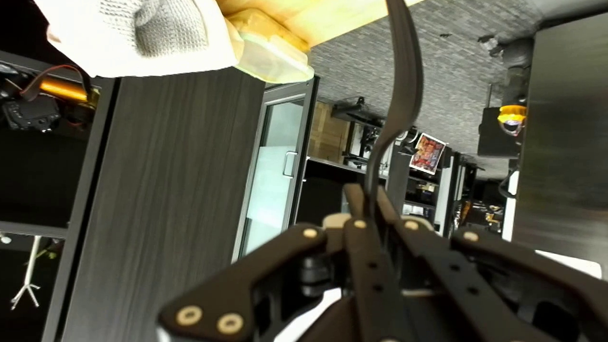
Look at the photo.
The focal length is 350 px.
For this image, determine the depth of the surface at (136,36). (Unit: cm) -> It's about 53.9 cm away.
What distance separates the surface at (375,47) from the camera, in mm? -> 2897 mm or so.
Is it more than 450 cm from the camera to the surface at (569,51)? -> No
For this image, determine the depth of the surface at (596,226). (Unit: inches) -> It's 60.7 in away.
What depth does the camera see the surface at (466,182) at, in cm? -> I'd estimate 487.5 cm.
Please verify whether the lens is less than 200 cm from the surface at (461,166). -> No
